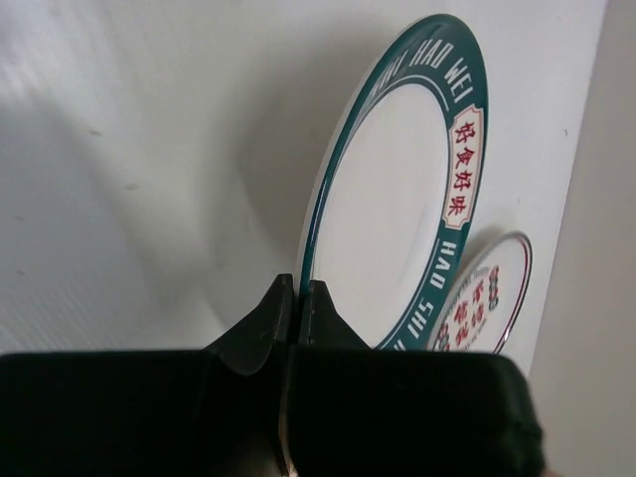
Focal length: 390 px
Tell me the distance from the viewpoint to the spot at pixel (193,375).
Roughly 1.4 inches from the viewpoint.
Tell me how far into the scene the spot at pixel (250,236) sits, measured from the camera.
Around 7.5 inches.
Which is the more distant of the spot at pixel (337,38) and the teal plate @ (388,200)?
the teal plate @ (388,200)
